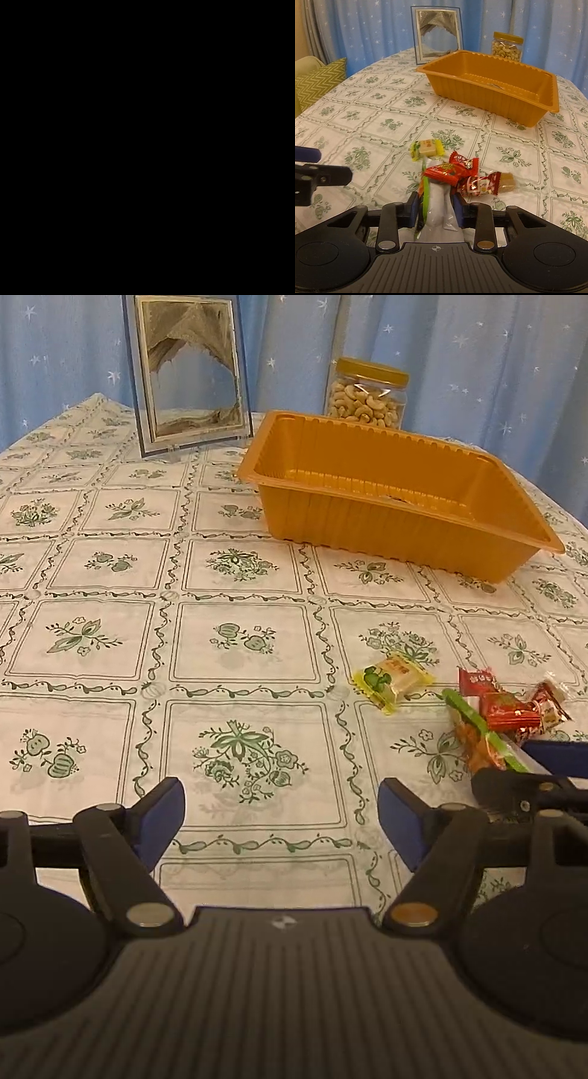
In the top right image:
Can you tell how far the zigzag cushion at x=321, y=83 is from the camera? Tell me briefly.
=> Looks like 0.770 m.
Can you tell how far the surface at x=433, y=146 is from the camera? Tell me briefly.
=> Looks like 0.222 m.
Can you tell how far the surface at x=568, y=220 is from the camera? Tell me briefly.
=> Looks like 0.145 m.
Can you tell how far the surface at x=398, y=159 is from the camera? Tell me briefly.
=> Looks like 0.220 m.
